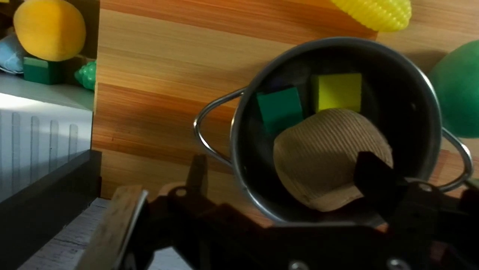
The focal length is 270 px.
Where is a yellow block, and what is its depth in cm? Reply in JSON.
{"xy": [339, 90], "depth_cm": 19.6}
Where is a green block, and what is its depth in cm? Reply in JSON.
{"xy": [280, 107], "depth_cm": 19.7}
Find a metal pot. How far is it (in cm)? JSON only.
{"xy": [237, 131], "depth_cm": 18.0}
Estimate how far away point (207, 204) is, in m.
0.098
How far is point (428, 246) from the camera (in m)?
0.076
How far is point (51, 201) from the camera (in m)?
0.206
